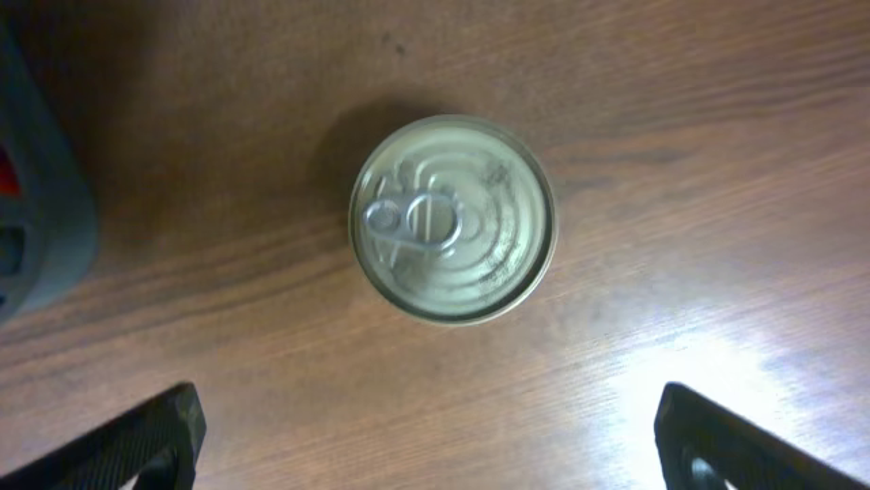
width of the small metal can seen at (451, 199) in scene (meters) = 0.077
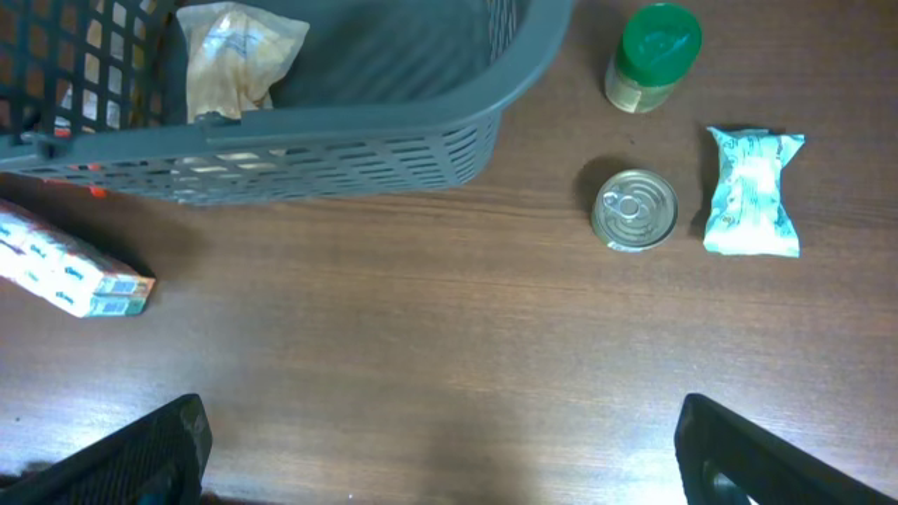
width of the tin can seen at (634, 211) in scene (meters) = 0.075
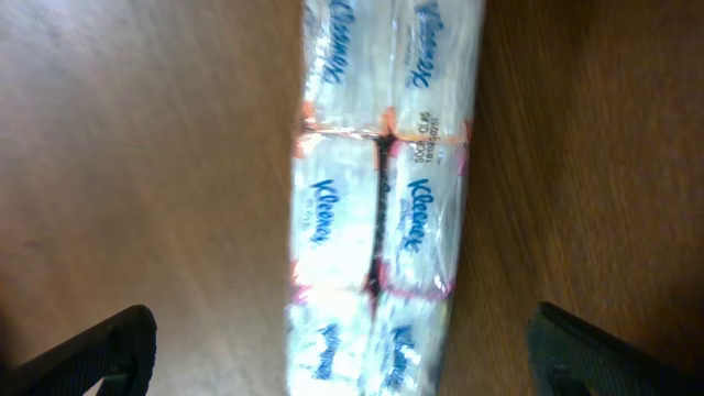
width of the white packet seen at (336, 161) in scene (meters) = 0.030
